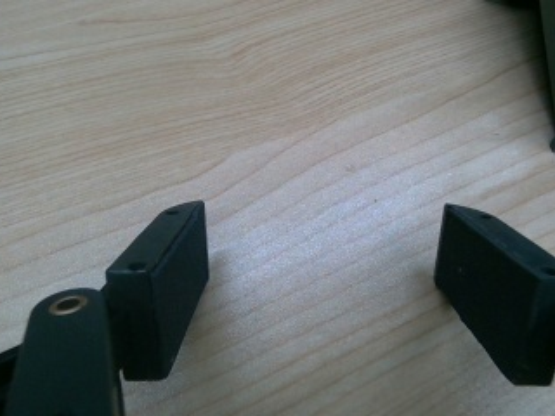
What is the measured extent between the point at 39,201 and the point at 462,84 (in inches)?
6.40

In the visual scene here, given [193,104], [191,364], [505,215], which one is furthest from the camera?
[193,104]

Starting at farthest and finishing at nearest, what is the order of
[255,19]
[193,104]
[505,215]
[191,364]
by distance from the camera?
1. [255,19]
2. [193,104]
3. [505,215]
4. [191,364]

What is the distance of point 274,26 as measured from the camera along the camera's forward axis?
16.5 cm

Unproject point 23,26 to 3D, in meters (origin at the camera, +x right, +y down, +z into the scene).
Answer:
(-0.111, -0.079, 0.166)

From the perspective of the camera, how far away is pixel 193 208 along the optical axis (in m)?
0.087

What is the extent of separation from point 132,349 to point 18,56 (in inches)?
5.96

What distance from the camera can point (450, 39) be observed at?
16.1cm

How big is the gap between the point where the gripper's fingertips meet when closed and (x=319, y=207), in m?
0.014

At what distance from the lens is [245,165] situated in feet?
0.434

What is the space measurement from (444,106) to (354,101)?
3.5 cm

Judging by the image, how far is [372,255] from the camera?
0.116 meters

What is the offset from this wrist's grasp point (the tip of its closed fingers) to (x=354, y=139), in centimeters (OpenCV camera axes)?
(1.6, -3.3, 2.4)

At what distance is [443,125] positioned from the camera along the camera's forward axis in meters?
0.140

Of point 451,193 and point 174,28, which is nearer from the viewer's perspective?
point 451,193

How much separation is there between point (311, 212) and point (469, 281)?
55mm

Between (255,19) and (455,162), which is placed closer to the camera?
(455,162)

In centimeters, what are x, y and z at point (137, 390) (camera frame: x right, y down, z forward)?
(-3.6, 4.7, 9.7)

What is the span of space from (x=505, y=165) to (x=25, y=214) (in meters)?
0.165

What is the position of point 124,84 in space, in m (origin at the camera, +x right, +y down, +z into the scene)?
(-0.061, -0.049, 0.150)

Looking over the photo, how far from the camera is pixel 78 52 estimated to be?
159mm

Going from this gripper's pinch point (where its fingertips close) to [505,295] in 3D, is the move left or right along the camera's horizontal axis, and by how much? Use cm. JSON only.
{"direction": "right", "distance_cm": 3.1}

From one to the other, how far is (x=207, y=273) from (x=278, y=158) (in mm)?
48

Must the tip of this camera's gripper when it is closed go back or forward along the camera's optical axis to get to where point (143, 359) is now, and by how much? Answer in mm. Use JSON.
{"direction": "back", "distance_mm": 47}

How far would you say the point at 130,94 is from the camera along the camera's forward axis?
0.148 meters

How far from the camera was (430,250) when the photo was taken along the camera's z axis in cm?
11.7

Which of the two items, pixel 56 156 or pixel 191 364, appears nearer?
pixel 191 364
